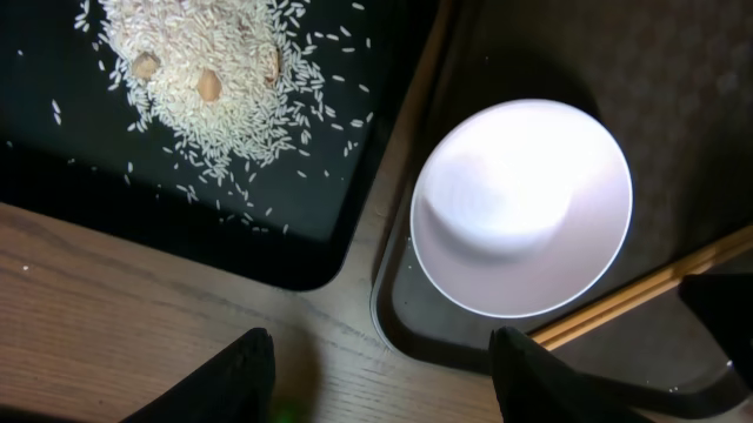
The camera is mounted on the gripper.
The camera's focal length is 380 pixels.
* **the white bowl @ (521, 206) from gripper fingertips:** 17.7cm.
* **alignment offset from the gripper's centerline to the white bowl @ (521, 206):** Right: 9.1cm, down: 3.1cm.
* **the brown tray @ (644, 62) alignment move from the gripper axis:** Right: 16.1cm, up: 5.3cm.
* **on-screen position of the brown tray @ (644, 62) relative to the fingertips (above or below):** Above.
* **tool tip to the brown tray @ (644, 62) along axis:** 17.5cm.
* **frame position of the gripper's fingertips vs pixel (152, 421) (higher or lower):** Higher.
